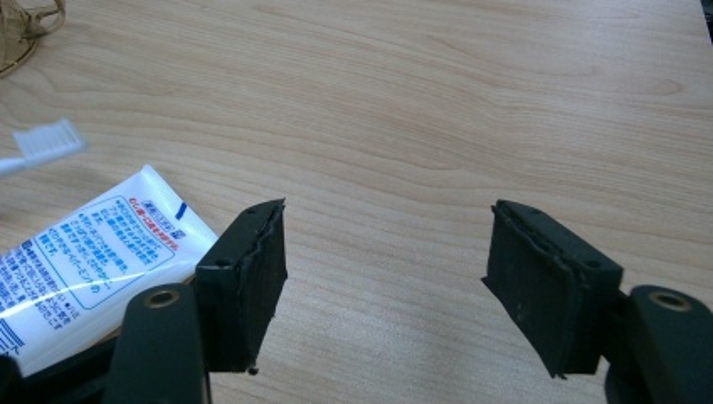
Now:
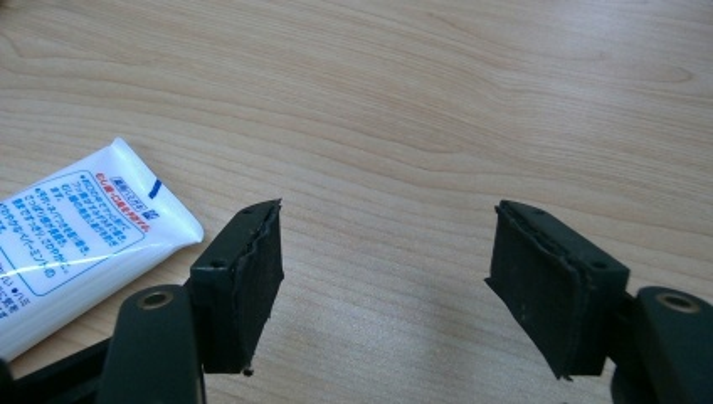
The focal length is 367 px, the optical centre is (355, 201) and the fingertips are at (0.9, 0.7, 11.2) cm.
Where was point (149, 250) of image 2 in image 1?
[178, 266]
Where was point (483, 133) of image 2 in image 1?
[480, 150]
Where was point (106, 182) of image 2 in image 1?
[138, 206]
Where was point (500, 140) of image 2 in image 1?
[496, 156]
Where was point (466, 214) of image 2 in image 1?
[465, 227]
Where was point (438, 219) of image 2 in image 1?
[438, 232]
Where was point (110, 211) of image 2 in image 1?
[142, 232]
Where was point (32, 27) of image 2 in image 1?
[66, 64]
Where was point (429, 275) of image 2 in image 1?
[431, 284]
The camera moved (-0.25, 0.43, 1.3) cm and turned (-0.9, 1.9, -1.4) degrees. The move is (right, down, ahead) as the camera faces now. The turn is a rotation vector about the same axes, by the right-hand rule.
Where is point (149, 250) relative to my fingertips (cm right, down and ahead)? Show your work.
Same point in image 1: (178, 266)
Lens distortion: small
Corrected for the turn = (178, 266) rotated by (0.9, -1.9, 1.4) degrees = (162, 257)
Disparity in x = 162 - 149 = 13 px
Pixels from centre = 162 - 355 = -193 px
Depth = (focal length · move right - pixels from centre · move ahead) / disparity = (367 · (-0.25) - (-193) · 1.3) / 13 = (-91.75 - (-250.9)) / 13 = 159.15 / 13 = 12.2 cm
Right of the camera = (x - centre x) · depth / focal length = (149 - 355) · 12.2 / 367 = -6.8 cm
Down from the camera = (y - centre y) · depth / focal length = (250 - 201) · 12.2 / 367 = 1.6 cm
Offset = (right, down, depth) - fingertips = (-6.8, 1.6, 12.2) - (0.9, 0.7, 11.2) = (-7.7, 0.9, 1.0) cm
Between the fingers? no
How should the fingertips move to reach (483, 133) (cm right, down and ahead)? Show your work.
Same point in image 1: (480, 150)
Lens distortion: small
Corrected for the turn = (480, 150) rotated by (0.9, -1.9, 1.4) degrees = (468, 148)
Disparity in x = 468 - 483 = -15 px
Pixels from centre = 468 - 355 = 113 px
Depth = (focal length · move right - pixels from centre · move ahead) / disparity = (367 · (-0.25) - 113 · 1.3) / (-15) = (-91.75 - 146.9) / (-15) = -238.65 / (-15) = 15.9 cm
Right of the camera = (x - centre x) · depth / focal length = (483 - 355) · 15.9 / 367 = 5.5 cm
Down from the camera = (y - centre y) · depth / focal length = (133 - 201) · 15.9 / 367 = -2.9 cm
Offset = (right, down, depth) - fingertips = (5.5, -2.9, 15.9) - (0.9, 0.7, 11.2) = (4.6, -3.6, 4.7) cm
Between the fingers? no
